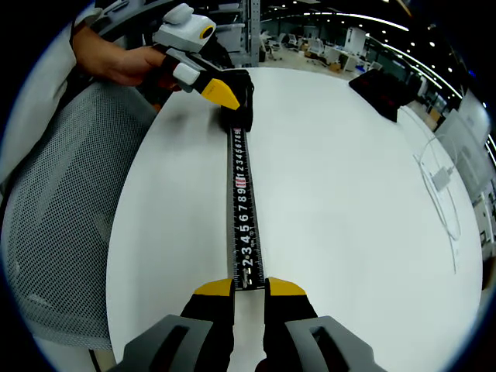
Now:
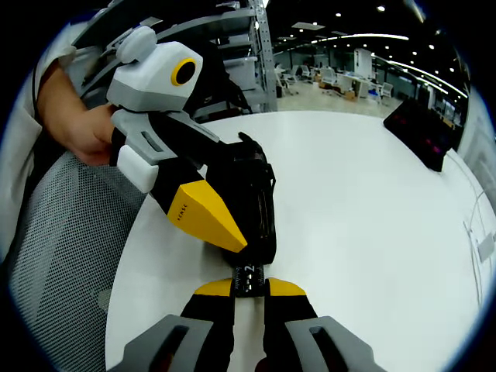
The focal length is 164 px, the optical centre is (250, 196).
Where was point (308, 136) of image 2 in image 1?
[281, 82]
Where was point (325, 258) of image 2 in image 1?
[287, 133]
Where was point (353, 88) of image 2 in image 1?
[340, 61]
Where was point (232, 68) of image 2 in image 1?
[219, 32]
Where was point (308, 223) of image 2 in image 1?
[276, 119]
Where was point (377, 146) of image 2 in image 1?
[337, 94]
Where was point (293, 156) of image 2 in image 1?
[268, 90]
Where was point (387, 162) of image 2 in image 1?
[342, 103]
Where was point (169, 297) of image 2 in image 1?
[184, 156]
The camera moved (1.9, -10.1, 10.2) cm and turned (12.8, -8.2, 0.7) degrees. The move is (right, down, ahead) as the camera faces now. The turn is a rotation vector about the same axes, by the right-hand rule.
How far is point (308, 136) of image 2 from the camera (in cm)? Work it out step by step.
In image 1: (281, 82)
Lens distortion: too large to triangulate
Depth by eye ~ 29.6 cm
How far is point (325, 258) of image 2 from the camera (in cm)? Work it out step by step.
In image 1: (287, 133)
Lens distortion: too large to triangulate
Depth by eye ~ 13.4 cm
